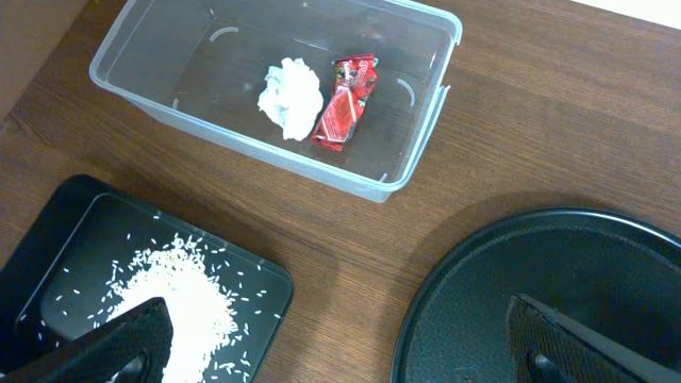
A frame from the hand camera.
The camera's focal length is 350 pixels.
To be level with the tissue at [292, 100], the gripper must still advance 31 cm.
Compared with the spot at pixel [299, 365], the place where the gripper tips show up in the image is higher.
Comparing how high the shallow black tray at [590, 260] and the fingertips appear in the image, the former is higher.
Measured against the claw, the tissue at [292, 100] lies left.
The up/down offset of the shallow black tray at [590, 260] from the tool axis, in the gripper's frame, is 14 cm down.
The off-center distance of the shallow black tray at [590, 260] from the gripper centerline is 26 cm to the right.
